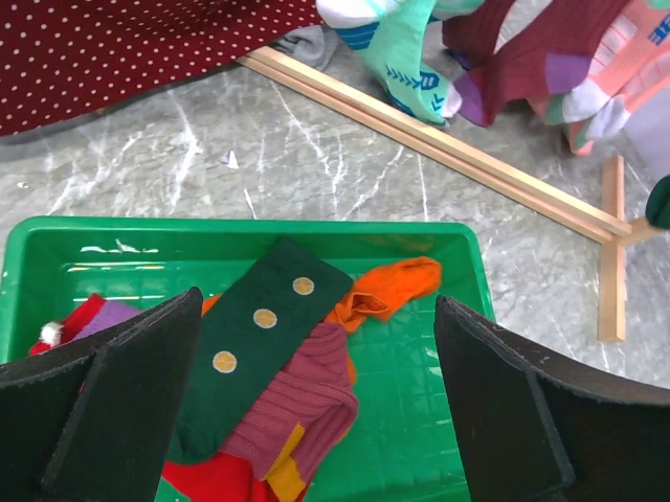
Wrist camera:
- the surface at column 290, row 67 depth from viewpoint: 43.2 cm
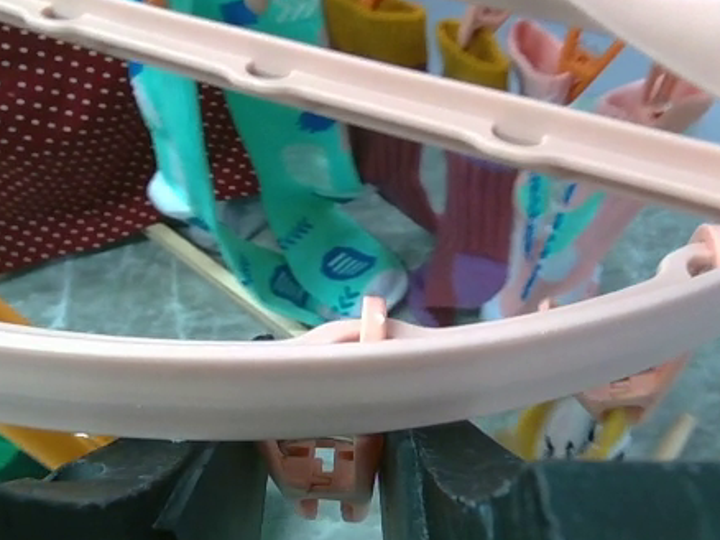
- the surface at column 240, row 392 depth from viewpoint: 8.3 cm
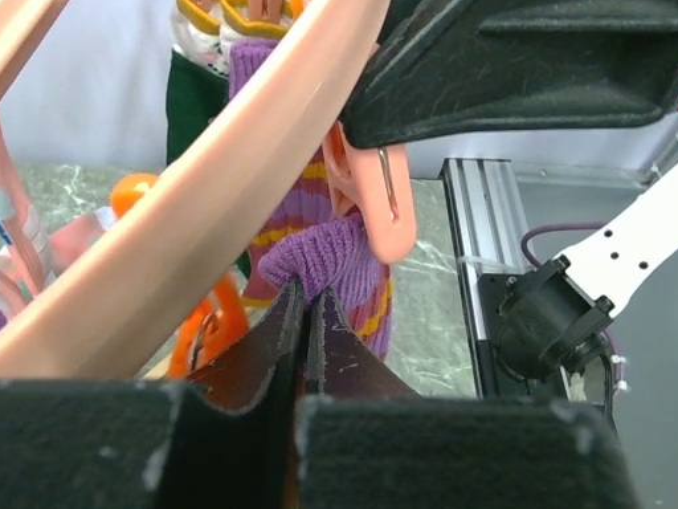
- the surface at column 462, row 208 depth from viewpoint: 66.7 cm
